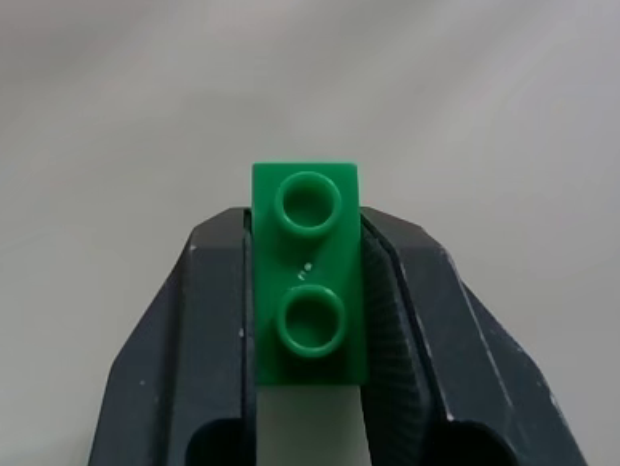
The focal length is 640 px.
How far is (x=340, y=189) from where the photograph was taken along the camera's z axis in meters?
0.095

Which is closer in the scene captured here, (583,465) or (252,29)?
(583,465)

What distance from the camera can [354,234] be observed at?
0.301ft

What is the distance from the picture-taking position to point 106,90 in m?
0.114

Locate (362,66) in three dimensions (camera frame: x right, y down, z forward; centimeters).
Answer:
(1.0, -3.1, 11.6)

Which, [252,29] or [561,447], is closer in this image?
[561,447]

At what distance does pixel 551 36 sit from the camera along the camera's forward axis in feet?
0.394

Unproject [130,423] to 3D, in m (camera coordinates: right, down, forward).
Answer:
(-0.017, 0.018, 0.060)

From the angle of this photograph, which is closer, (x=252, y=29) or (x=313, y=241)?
(x=313, y=241)

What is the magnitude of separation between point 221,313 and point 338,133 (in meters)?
0.052

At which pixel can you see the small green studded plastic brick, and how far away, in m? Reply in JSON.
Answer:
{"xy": [305, 269], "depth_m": 0.089}

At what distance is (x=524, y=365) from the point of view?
0.067m

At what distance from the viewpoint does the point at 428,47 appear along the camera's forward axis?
118 millimetres

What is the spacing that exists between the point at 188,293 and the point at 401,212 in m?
0.045

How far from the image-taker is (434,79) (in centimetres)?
11.5

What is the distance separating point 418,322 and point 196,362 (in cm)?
2.4

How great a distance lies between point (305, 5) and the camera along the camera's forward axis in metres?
0.120
